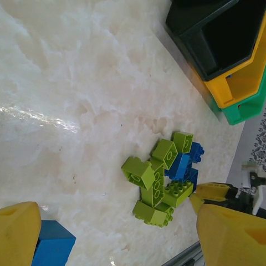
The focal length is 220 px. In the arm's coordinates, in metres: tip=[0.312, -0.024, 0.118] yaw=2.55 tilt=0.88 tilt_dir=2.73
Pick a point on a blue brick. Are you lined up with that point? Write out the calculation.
Blue brick: pixel (52, 246)
Spot straight below the gripper: (8, 151)
Error right in the image ~ 0.010 m
Error up in the image ~ -0.076 m
Image right, in the arm's axes = (cos(yaw), sin(yaw)) = (cos(2.55), sin(2.55)) = (-0.830, 0.558)
Image up, in the arm's axes = (-sin(yaw), cos(yaw)) = (-0.558, -0.830)
Move = error right * image right + error up * image up = 0.010 * (-0.830, 0.558) + (-0.076) * (-0.558, -0.830) = (0.034, 0.069) m
Goal = tip + move = (0.312, -0.024) + (0.034, 0.069) = (0.346, 0.045) m
Length of the move = sqrt(0.034**2 + 0.069**2) = 0.077 m
Lined up (within 0.02 m)? 0.077 >= 0.02, so no
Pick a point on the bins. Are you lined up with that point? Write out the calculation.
Bins: pixel (245, 78)
Spot straight below the gripper: (8, 151)
Error right in the image ~ 0.412 m
Error up in the image ~ 0.037 m
Image right, in the arm's axes = (cos(yaw), sin(yaw)) = (cos(2.55), sin(2.55)) = (-0.830, 0.558)
Image up, in the arm's axes = (-sin(yaw), cos(yaw)) = (-0.558, -0.830)
Move = error right * image right + error up * image up = 0.412 * (-0.830, 0.558) + 0.037 * (-0.558, -0.830) = (-0.363, 0.199) m
Goal = tip + move = (0.312, -0.024) + (-0.363, 0.199) = (-0.051, 0.175) m
Length of the move = sqrt((-0.363)**2 + 0.199**2) = 0.414 m
Lined up (within 0.02 m)? 0.414 >= 0.02, so no
